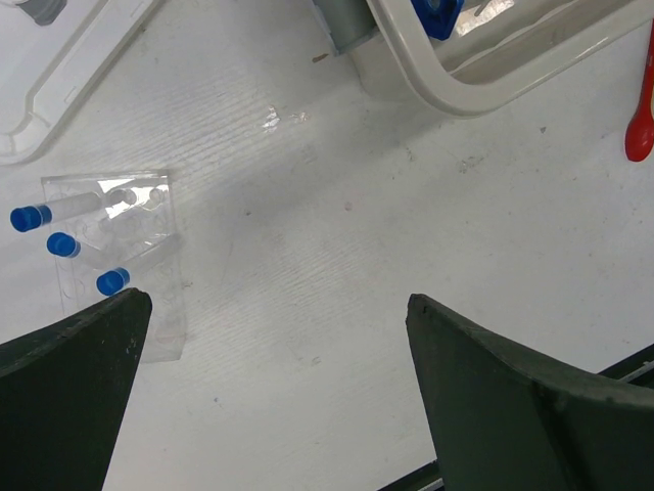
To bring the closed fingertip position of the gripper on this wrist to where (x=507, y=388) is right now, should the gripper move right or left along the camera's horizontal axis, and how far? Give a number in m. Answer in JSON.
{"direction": "right", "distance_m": 0.050}

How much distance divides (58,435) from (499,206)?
347 mm

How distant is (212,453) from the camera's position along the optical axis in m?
0.356

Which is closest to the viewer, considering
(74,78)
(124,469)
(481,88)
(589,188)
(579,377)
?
(579,377)

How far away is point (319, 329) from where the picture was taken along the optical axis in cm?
35.5

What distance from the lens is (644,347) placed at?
417 mm

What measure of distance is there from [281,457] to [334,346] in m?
0.108

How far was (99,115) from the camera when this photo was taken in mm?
298

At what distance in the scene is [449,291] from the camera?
371 millimetres

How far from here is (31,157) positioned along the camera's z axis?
0.290 m

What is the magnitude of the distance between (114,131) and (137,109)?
0.072 ft

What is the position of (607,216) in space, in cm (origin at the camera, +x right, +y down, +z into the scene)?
(23.3, -2.4, 38.7)

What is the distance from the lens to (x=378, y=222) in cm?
35.0

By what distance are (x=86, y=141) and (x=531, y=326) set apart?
38.5 cm

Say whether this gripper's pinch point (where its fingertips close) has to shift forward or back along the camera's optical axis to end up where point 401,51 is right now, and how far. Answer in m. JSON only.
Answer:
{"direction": "forward", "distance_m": 0.041}

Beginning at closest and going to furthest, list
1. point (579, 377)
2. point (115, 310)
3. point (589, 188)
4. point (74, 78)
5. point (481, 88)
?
1. point (579, 377)
2. point (115, 310)
3. point (481, 88)
4. point (74, 78)
5. point (589, 188)

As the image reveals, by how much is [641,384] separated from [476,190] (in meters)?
0.249

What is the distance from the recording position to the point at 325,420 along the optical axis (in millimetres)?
371

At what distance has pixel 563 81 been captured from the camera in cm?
35.9

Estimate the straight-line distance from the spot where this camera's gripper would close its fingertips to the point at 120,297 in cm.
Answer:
4.9

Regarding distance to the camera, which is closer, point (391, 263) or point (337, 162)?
point (337, 162)

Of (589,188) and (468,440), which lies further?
(589,188)

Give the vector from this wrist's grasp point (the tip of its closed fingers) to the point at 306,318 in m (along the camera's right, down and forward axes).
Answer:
(0.000, 0.039, 0.203)

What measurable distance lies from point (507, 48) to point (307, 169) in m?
0.150

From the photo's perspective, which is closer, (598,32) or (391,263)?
(598,32)

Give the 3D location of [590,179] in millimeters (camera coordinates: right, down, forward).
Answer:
(214, -54, 378)

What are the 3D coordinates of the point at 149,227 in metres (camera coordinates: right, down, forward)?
(-0.131, -0.013, 0.317)
